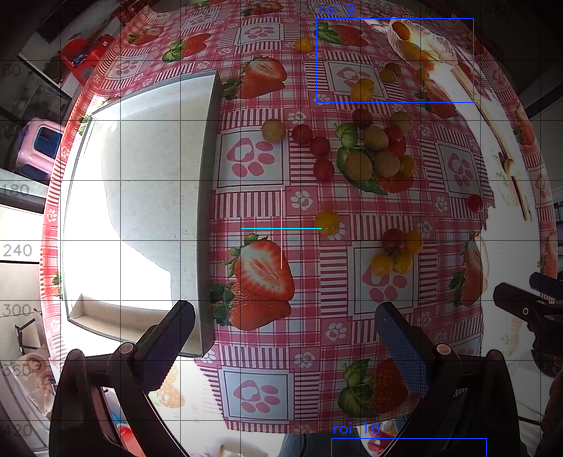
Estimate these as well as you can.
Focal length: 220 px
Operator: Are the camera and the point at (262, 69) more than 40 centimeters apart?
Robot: no
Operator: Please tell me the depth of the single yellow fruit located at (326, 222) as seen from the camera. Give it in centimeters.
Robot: I'd say 18.1 centimeters.
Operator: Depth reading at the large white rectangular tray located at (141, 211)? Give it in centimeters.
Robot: Estimated at 20.2 centimeters.
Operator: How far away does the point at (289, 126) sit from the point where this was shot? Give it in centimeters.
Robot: 20.8 centimeters.
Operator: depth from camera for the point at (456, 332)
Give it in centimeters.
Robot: The camera is 17.8 centimeters from the point at (456, 332).
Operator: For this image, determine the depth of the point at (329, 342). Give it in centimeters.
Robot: I'd say 18.6 centimeters.
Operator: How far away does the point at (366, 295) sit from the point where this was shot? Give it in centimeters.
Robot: 18.9 centimeters.
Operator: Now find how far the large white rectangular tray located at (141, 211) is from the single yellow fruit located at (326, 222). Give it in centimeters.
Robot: About 19.5 centimeters.
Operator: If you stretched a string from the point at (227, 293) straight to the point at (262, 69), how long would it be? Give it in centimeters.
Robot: ~27.0 centimeters
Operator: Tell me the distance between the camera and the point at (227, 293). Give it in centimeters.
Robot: 19.4 centimeters or so.
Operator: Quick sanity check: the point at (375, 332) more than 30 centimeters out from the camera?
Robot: no
